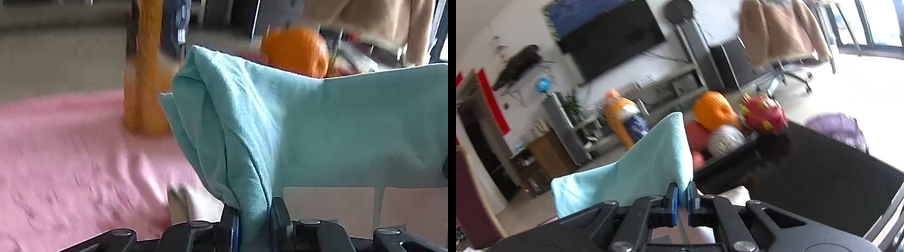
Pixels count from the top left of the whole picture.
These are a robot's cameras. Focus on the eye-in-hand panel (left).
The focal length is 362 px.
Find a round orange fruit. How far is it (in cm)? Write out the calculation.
Pixel: (294, 50)
Endpoints: (261, 40), (329, 57)
Span in pixels = √((329 - 261)² + (57 - 40)²) = 70 px
Physical span ≈ 10.5 cm
Distance from the camera = focal length · physical span / span in pixels = 362 · 10.5 / 70 = 54.3 cm
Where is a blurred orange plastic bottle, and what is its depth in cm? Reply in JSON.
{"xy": [153, 41], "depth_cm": 42.7}
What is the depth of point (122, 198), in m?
0.38
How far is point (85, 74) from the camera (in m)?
1.46
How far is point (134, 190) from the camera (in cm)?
39.8
